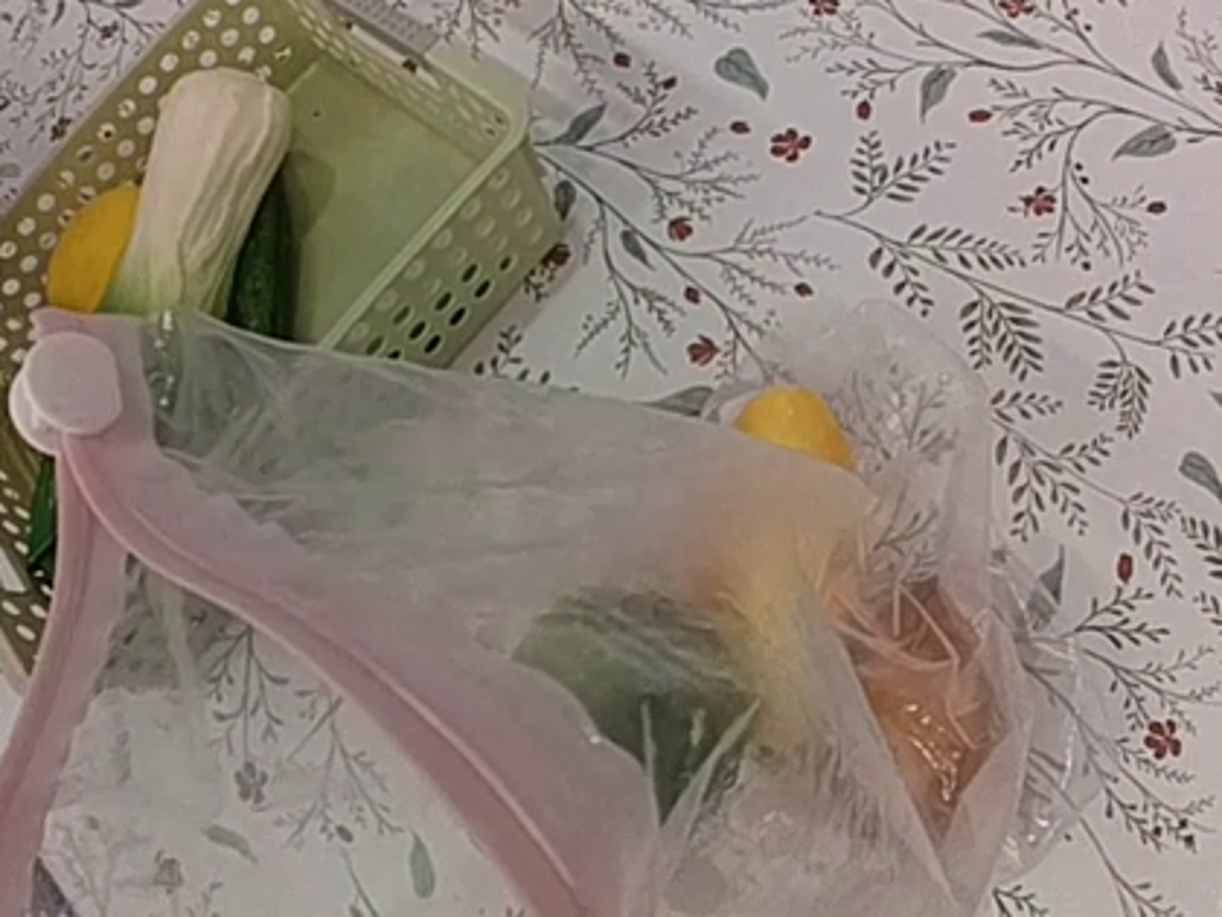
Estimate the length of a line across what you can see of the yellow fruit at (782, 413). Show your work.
Physical span ≈ 3.4 cm
Opposite edges: (749, 403), (843, 434)
Span in pixels = √((843 − 749)² + (434 − 403)²) = 99 px
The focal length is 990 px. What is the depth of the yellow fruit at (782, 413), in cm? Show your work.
Depth = focal length × physical span ÷ span in pixels = 990 × 3.4 ÷ 99 = 34.0 cm
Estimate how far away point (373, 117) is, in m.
0.456
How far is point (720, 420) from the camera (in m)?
0.372
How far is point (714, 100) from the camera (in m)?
0.415
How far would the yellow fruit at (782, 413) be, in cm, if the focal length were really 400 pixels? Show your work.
Depth = focal length × physical span ÷ span in pixels = 400 × 3.4 ÷ 99 = 13.7 cm
